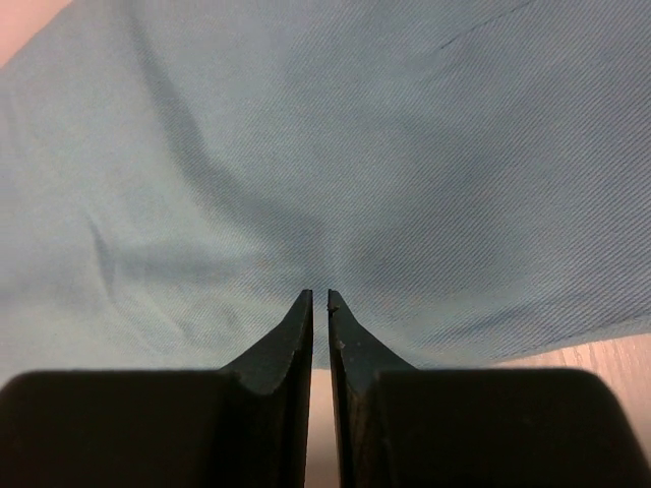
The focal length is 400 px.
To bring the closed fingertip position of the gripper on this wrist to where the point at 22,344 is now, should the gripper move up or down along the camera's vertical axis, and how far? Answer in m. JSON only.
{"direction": "down", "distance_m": 0.054}

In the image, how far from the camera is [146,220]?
0.225m

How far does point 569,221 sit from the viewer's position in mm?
153

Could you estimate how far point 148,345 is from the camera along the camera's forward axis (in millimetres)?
238

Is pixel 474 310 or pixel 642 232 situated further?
pixel 474 310

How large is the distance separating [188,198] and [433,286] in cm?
13.2

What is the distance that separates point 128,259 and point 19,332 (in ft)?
0.463

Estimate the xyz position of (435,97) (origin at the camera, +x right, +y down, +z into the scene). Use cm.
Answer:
(4.5, -6.0, 16.0)

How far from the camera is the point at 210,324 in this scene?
8.41 inches

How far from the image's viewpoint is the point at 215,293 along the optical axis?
0.683 feet

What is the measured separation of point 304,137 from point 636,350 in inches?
6.48

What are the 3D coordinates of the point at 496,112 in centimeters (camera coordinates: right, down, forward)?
(6.7, -5.2, 15.4)

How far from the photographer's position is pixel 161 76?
20.5cm

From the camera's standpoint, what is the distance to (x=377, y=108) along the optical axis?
0.170 metres

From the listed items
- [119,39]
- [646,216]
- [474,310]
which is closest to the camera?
[646,216]

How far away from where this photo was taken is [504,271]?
0.166 meters

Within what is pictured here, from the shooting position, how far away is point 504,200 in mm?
160

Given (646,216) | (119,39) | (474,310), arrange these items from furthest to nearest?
(119,39), (474,310), (646,216)

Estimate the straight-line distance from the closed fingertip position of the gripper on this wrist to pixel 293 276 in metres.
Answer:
0.048

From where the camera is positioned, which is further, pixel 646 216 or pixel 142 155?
pixel 142 155

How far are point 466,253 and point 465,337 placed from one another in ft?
0.125

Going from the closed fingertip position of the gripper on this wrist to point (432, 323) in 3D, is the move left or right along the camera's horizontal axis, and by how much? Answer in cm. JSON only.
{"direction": "right", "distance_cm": 5.1}

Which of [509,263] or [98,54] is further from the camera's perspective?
[98,54]

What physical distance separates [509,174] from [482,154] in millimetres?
13

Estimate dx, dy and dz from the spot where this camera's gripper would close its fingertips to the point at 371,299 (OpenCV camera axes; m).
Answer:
(0.024, 0.005, 0.037)

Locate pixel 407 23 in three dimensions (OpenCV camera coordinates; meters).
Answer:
(0.033, -0.088, 0.157)
